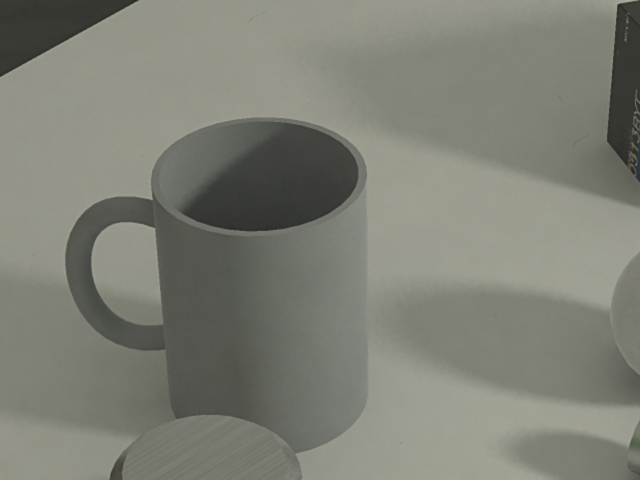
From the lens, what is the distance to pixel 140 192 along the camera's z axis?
2.876ft

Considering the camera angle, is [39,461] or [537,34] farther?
[537,34]

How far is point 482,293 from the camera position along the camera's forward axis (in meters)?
0.809

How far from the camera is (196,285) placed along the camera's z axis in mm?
690

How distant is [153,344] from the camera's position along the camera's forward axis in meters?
0.745

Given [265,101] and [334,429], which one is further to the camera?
[265,101]

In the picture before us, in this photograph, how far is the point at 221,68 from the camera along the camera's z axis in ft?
3.171

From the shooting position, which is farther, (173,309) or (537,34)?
(537,34)

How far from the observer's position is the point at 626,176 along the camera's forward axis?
879 millimetres

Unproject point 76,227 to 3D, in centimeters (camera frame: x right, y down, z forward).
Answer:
(-9.1, -0.5, 71.9)

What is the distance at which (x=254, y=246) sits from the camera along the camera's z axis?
2.203ft

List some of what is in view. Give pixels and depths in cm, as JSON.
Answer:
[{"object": "mug", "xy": [250, 290], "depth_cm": 68.3}]

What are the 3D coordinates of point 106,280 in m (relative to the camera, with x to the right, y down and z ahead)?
(-0.091, 0.017, 0.822)

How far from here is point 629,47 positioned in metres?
0.857

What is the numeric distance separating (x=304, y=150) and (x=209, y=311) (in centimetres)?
8.0

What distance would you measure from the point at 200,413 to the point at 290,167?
100 mm

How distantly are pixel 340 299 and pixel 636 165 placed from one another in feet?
0.745

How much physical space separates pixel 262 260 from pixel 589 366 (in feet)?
0.538
